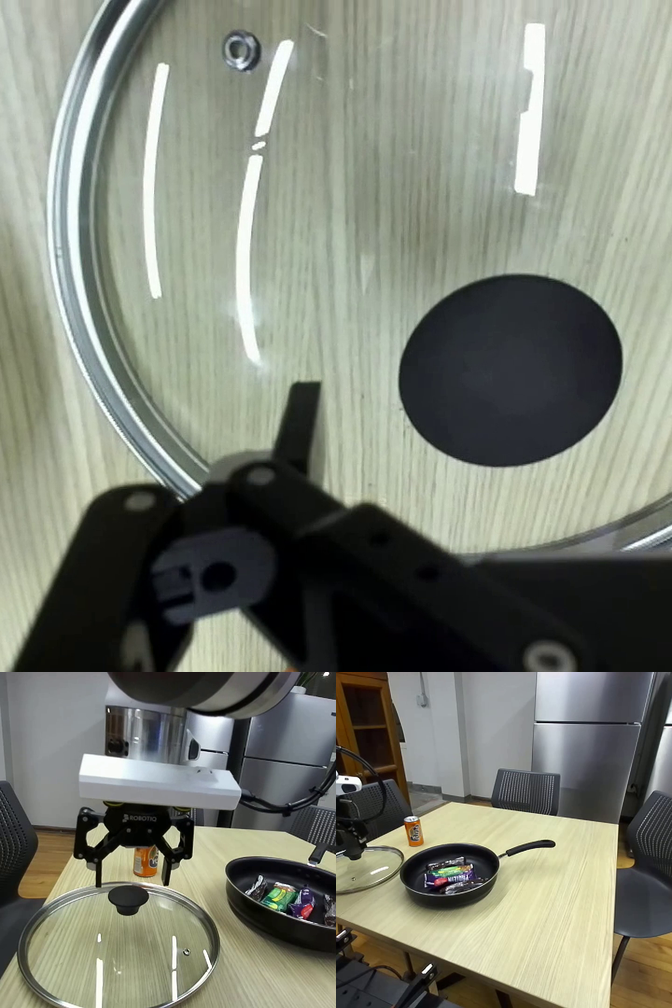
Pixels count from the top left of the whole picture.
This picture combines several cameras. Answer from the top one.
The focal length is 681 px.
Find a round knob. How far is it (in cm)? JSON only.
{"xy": [510, 354], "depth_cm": 17.3}
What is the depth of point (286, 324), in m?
0.244
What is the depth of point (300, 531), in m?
0.097
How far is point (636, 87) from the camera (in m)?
0.207
